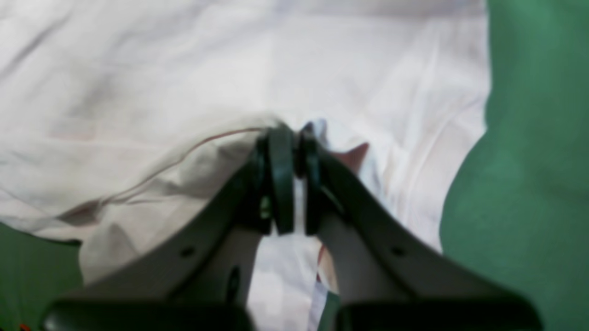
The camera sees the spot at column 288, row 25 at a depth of 8.6 inches.
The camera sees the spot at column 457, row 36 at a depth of 7.5 inches.
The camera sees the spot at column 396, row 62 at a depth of 7.8 inches.
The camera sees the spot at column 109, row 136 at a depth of 9.4 inches.
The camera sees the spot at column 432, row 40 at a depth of 7.6 inches.
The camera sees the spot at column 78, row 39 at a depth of 9.9 inches.
